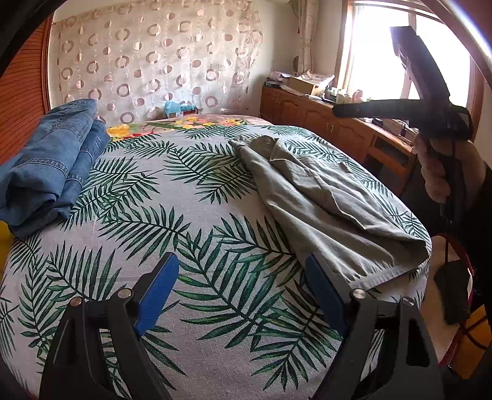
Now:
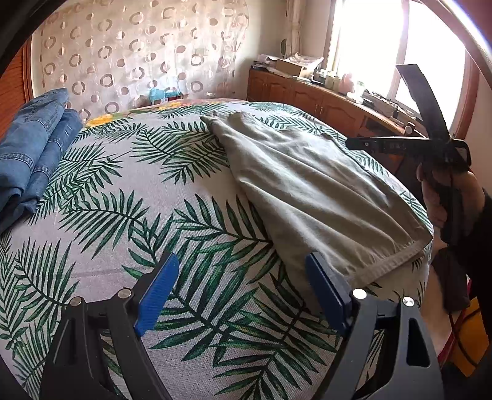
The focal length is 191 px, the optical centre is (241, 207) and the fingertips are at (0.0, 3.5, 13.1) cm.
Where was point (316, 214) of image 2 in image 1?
[330, 232]
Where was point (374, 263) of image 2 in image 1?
[375, 273]
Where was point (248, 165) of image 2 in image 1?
[274, 191]
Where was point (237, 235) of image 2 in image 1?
[267, 248]
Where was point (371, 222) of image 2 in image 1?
[374, 239]
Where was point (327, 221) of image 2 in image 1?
[338, 238]
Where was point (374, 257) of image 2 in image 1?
[375, 268]
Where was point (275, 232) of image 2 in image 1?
[298, 246]
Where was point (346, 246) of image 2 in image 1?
[353, 258]
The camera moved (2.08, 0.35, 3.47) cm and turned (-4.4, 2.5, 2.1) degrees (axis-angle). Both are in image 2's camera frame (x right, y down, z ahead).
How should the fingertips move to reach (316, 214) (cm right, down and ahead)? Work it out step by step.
In image 1: (330, 232)
Lens distortion: small
Without the rotation = (330, 232) rotated by (4.4, -2.5, -2.1) degrees = (320, 214)
Shift in x = 320 − 316 = 4 px, too small to triangulate
Depth by eye ≈ 15.6 cm
Right of the camera ≈ 6.5 cm
Down from the camera ≈ 0.6 cm
From the fingertips = (right, down, depth) − fingertips = (6.5, 0.6, 15.6) − (0.0, 3.5, 13.1) = (6.5, -2.9, 2.5) cm
Between the fingers? no
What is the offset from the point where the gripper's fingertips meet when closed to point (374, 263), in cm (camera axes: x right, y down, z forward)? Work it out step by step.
In image 1: (375, 273)
Lens distortion: too large to triangulate
Depth by eye ≈ 12.6 cm
Right of the camera ≈ 11.2 cm
Down from the camera ≈ 4.7 cm
From the fingertips = (right, down, depth) − fingertips = (11.2, 4.7, 12.6) − (0.0, 3.5, 13.1) = (11.2, 1.2, -0.5) cm
Between the fingers? no
